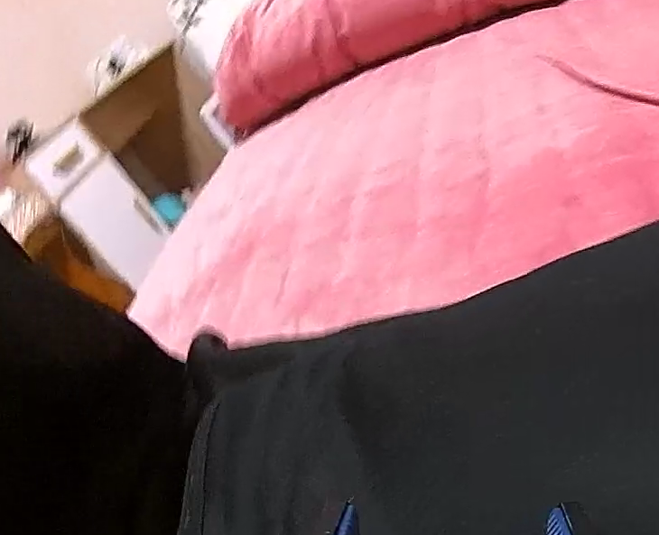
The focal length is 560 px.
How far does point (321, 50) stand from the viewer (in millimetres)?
709

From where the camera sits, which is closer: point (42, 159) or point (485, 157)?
point (485, 157)

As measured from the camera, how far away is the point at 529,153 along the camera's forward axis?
0.319 meters

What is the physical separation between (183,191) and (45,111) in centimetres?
77.5

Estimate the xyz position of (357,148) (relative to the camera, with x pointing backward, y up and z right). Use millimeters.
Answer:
(-494, 107, 22)

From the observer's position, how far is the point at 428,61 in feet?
1.995

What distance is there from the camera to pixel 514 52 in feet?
1.586

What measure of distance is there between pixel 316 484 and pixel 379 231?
8.07 inches

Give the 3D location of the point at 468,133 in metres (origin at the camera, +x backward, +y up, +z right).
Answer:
(-0.390, 0.100, 0.097)

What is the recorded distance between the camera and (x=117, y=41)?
7.059 ft

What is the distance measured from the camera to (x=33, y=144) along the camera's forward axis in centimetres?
188.1

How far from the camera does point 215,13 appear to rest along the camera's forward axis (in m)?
1.914

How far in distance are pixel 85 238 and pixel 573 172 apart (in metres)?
1.543

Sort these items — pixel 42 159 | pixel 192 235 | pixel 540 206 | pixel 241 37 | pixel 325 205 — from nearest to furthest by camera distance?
1. pixel 540 206
2. pixel 325 205
3. pixel 192 235
4. pixel 241 37
5. pixel 42 159

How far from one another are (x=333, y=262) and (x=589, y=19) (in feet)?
1.182

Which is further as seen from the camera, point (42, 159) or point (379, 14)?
point (42, 159)

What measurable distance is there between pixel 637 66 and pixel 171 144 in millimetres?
2319

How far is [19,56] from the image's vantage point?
2061 millimetres

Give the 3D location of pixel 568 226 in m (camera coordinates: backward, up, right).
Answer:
(-0.247, 0.022, 0.112)

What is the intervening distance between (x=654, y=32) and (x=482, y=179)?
22.5 centimetres

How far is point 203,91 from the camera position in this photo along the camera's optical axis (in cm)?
224.6

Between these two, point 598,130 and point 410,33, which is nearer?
point 598,130

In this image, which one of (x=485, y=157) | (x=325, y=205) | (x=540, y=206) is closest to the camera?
(x=540, y=206)
